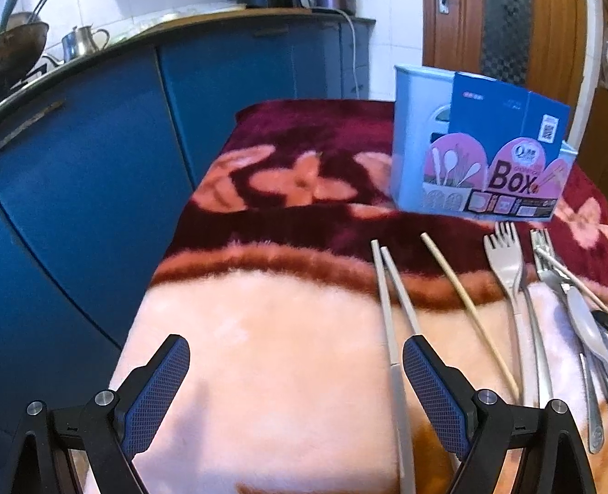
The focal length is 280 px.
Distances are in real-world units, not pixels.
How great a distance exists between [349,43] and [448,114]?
118.9cm

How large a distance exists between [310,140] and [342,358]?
10.44 inches

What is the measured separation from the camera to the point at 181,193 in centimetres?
60.1

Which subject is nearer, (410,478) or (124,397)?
(124,397)

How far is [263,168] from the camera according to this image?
286 mm

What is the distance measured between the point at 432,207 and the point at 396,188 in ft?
0.12

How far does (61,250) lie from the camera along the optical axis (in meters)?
0.37

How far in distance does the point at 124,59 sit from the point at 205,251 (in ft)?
1.45

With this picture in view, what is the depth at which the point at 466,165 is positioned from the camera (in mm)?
186

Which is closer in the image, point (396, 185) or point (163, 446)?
point (163, 446)

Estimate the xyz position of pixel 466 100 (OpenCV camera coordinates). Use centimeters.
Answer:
(11.4, -10.4, 15.6)

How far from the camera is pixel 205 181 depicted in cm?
28.4

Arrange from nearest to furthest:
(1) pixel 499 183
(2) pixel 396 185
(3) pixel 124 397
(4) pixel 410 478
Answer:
(3) pixel 124 397 < (4) pixel 410 478 < (1) pixel 499 183 < (2) pixel 396 185

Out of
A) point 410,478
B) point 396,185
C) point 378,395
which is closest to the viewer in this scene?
point 410,478

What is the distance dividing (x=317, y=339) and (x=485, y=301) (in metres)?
0.11

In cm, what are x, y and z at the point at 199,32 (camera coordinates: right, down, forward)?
(-21.9, -46.5, 44.9)

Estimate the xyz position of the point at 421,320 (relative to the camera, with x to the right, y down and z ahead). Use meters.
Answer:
(0.069, 0.042, 0.152)

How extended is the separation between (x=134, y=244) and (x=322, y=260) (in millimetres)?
498

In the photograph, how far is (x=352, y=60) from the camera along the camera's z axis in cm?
110.7

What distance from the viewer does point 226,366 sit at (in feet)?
0.46

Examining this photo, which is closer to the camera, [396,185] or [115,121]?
[396,185]

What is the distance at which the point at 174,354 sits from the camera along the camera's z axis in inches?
3.67

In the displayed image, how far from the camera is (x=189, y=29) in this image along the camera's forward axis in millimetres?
420
